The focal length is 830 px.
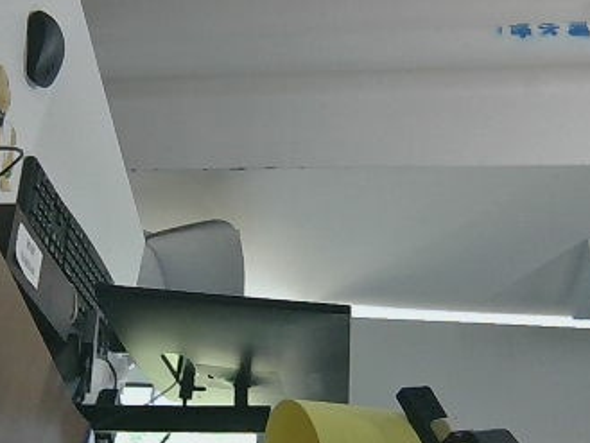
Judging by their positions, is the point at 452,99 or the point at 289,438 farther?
the point at 452,99

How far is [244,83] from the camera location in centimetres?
274.0

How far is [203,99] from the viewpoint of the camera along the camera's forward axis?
2.751m

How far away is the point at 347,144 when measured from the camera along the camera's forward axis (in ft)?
8.308

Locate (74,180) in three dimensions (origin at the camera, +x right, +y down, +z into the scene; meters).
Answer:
(-0.328, -0.063, 1.227)

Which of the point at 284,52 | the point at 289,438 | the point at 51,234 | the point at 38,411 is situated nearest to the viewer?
the point at 289,438

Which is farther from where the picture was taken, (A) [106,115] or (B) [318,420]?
(A) [106,115]

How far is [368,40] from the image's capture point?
266.2cm

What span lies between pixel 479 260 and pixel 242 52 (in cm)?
101.6

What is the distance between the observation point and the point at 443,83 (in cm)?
261.4

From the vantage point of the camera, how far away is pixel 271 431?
54.1 centimetres

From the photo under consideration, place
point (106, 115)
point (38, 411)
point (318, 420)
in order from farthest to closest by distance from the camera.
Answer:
point (106, 115), point (38, 411), point (318, 420)

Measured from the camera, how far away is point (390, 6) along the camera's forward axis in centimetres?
286.1

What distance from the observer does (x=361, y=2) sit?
2.849 meters

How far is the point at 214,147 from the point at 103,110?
1224 millimetres

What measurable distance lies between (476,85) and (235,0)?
2.737 ft

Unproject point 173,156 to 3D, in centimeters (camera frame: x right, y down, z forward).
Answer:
(-38.2, -20.3, 261.8)

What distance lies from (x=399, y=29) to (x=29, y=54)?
1.837 meters

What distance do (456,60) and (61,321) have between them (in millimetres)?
1851

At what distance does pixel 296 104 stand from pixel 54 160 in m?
1.567

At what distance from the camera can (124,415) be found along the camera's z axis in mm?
1054

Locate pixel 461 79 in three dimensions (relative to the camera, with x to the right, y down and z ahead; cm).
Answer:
(48.6, -41.4, 261.0)
